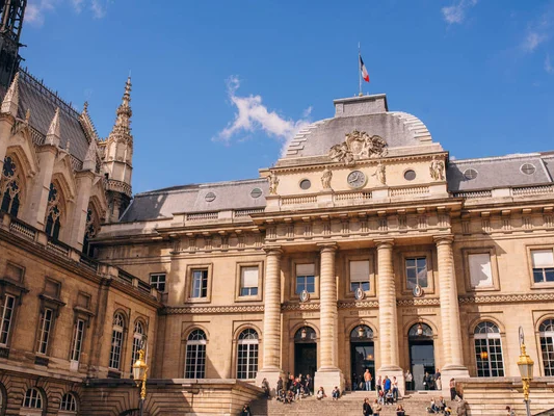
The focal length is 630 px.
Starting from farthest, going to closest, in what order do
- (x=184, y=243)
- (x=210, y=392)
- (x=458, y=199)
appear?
(x=184, y=243) > (x=458, y=199) > (x=210, y=392)

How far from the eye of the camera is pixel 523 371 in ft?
66.3

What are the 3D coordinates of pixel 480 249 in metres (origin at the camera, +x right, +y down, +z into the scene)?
(11.70, 2.36, 35.93)

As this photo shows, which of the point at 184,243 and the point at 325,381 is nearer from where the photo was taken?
the point at 325,381

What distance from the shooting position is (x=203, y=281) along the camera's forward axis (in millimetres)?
40317

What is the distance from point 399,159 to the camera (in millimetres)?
38119

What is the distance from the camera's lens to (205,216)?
41410 millimetres

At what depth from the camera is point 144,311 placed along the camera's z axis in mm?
38288

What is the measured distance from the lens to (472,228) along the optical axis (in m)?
36.5

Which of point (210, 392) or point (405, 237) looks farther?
point (405, 237)

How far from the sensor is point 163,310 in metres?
40.1

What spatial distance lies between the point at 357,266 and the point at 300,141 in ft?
30.7

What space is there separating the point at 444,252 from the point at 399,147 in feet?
24.7

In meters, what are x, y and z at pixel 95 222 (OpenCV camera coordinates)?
(-13.08, 1.01, 45.04)

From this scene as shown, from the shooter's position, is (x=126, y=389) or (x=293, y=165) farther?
(x=293, y=165)

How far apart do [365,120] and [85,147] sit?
2333 centimetres

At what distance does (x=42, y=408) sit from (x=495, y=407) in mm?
20232

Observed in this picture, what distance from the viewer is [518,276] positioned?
114 ft

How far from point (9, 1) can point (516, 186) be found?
38.6m

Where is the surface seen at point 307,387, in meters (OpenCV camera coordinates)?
(1.65, 9.81, 34.25)

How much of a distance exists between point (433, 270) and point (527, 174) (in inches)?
356

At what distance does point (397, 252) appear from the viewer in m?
37.0

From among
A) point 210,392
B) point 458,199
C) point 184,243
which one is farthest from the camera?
point 184,243
